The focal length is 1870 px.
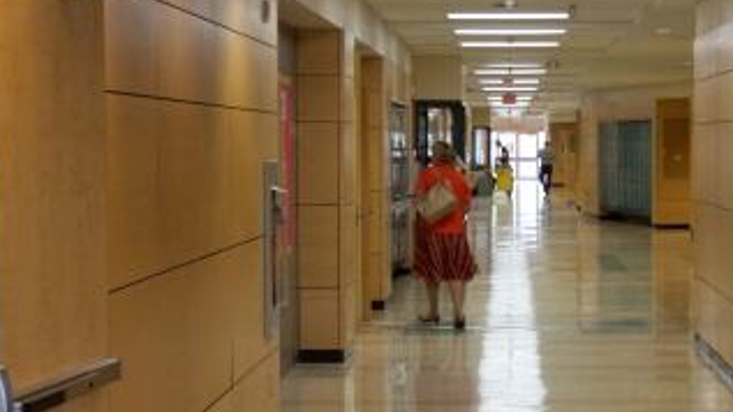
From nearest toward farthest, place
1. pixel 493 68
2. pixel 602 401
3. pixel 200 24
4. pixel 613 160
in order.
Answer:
pixel 200 24
pixel 602 401
pixel 493 68
pixel 613 160

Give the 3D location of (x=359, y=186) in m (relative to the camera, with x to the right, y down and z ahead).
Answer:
(-0.06, -0.17, 16.35)

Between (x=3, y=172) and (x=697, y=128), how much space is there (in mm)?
11782

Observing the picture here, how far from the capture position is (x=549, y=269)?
24.2 metres

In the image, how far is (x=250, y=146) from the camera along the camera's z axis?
8.78 metres

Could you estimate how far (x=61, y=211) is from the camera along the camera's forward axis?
14.6 feet

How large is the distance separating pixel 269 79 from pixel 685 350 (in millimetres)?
6032

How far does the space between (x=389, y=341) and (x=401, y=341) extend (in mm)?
98

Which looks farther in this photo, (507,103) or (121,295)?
(507,103)

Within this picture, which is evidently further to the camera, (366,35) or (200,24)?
(366,35)

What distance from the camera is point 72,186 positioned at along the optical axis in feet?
14.9

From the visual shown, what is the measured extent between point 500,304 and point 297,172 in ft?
17.1

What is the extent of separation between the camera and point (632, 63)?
1020 inches

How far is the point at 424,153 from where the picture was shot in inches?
976

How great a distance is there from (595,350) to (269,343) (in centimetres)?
553

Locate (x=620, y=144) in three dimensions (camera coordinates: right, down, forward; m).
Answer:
(5.20, -1.27, 38.14)

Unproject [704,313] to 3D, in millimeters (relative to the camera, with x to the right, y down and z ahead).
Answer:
(2630, 834, 14429)

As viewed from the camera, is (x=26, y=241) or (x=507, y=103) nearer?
(x=26, y=241)

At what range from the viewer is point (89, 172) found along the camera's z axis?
468 cm

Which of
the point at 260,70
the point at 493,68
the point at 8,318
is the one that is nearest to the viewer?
the point at 8,318

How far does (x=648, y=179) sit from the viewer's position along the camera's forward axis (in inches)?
1413

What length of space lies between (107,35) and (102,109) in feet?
2.95

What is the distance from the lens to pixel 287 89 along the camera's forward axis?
13.6 m
